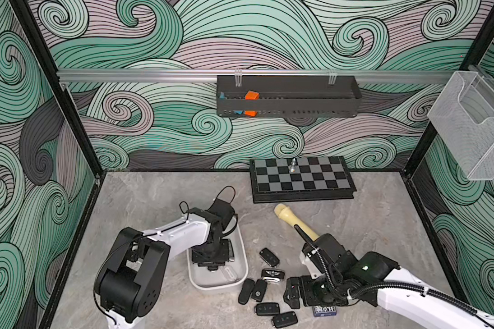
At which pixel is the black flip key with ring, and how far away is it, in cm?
(265, 253), 99.9 cm
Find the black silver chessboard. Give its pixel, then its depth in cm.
(293, 179), 115.7 cm
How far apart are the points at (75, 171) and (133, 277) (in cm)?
72.8
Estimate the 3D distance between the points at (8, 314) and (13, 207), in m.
0.26
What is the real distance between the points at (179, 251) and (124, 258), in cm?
11.7
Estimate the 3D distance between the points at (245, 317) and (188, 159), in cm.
61.7
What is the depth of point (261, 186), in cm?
113.4
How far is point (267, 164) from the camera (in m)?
1.21
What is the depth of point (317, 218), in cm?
109.7
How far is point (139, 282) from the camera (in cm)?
52.5
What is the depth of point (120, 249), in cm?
54.7
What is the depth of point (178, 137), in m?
1.18
